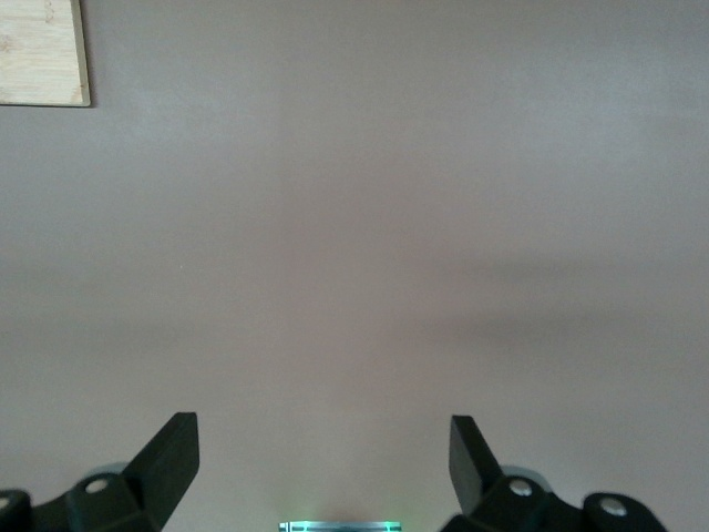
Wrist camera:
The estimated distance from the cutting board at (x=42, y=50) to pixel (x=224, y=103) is 21.4 cm.
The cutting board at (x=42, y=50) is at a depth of 50.1 cm.
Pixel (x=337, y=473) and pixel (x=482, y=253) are 39.7 cm apart.
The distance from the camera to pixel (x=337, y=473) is 65.3 cm.
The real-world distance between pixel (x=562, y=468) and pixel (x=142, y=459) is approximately 70.5 cm.
